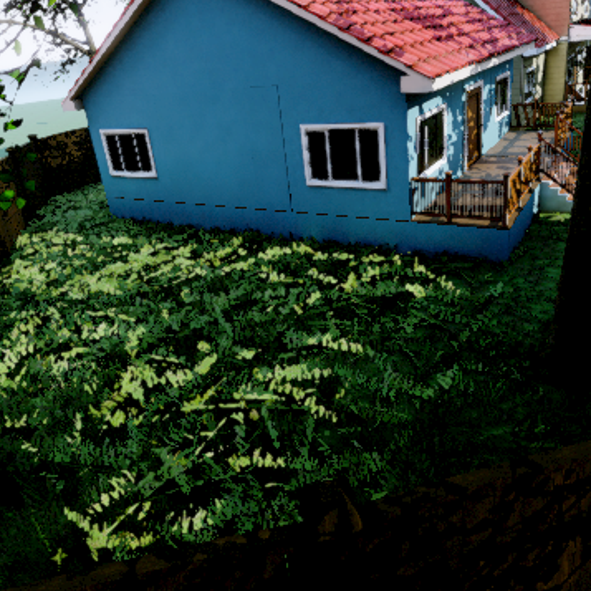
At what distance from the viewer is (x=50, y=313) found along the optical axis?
34.3 ft

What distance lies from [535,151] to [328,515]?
11927 mm

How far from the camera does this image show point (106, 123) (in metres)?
15.0

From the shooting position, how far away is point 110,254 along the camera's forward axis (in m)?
14.0

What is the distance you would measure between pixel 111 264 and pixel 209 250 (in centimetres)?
240

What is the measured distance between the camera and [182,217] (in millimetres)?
15028

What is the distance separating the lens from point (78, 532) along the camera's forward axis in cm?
628

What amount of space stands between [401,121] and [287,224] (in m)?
3.95

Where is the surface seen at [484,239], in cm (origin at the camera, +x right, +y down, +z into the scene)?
(378, -115, 1068)

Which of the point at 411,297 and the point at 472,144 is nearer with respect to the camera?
the point at 411,297

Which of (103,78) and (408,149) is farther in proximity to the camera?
(103,78)

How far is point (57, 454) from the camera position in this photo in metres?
6.91

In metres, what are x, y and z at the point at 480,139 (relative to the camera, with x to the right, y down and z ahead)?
(5.42, -4.59, 15.32)

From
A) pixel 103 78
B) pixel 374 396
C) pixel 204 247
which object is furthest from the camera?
pixel 103 78

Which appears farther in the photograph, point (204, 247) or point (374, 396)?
point (204, 247)

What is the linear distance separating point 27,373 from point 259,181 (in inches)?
267

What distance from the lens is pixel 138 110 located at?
1412 cm

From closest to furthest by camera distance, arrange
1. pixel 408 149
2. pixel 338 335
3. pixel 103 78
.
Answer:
pixel 338 335 < pixel 408 149 < pixel 103 78

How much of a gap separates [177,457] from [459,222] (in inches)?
289

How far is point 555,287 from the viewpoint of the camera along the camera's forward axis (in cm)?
969

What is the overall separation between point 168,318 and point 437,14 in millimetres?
10963

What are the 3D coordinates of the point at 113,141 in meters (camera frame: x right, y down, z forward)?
(-5.41, -4.57, 15.23)

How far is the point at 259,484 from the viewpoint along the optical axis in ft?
21.8
